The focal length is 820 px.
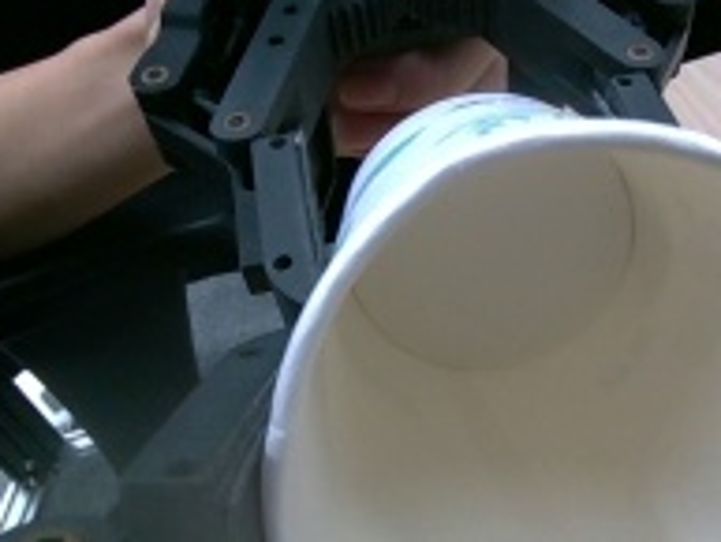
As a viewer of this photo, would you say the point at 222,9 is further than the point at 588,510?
Yes

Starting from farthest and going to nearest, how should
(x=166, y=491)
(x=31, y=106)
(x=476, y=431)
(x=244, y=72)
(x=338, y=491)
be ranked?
1. (x=31, y=106)
2. (x=244, y=72)
3. (x=476, y=431)
4. (x=338, y=491)
5. (x=166, y=491)

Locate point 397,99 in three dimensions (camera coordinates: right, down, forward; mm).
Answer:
(10, -42, 203)

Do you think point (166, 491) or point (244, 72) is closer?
point (166, 491)

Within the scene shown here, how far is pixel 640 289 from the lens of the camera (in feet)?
0.430

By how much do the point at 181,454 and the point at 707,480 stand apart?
0.066m

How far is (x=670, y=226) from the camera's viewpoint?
0.371 feet

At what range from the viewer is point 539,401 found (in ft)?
0.452

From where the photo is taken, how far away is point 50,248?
42.2cm

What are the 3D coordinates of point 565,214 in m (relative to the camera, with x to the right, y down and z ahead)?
(0.034, -0.009, 0.130)

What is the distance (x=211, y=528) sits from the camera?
2.63 inches

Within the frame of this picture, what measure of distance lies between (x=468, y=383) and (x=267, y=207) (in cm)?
4.7

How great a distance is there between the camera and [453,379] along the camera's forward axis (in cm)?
14.7

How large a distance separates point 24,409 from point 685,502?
168.9cm

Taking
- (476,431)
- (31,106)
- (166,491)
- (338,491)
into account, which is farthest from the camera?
(31,106)

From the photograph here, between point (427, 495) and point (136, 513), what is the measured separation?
51 mm

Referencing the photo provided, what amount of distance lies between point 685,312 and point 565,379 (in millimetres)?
31

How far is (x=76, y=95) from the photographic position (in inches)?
14.60

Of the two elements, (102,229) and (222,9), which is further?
(102,229)

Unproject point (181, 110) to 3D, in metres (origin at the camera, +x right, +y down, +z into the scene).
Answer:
(-0.032, -0.030, 0.162)

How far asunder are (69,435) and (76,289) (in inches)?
54.61

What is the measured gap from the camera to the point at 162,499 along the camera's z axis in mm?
68

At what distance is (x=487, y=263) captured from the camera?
13.6cm
